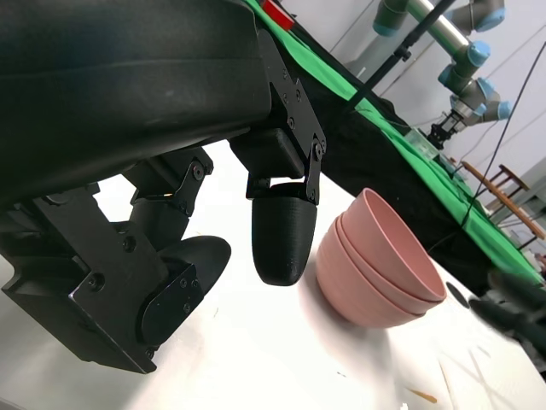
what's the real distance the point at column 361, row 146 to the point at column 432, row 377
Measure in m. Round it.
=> 0.69 metres
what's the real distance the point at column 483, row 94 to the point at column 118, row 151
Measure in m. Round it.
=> 1.48 metres
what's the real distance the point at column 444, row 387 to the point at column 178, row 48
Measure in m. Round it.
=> 0.42 metres
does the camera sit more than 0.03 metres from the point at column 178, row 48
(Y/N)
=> Y
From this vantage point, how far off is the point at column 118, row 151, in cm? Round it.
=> 6 centimetres
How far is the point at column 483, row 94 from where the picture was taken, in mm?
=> 1241 millimetres
